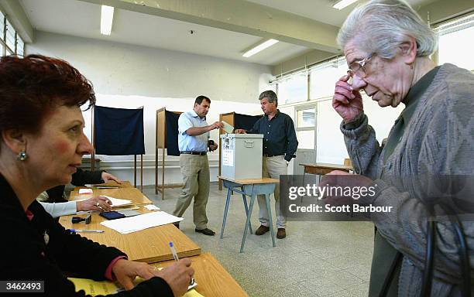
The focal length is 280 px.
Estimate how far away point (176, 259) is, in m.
0.881
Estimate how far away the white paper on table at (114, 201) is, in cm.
167.3
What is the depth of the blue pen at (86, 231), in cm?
116.6
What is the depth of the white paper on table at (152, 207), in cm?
159.0
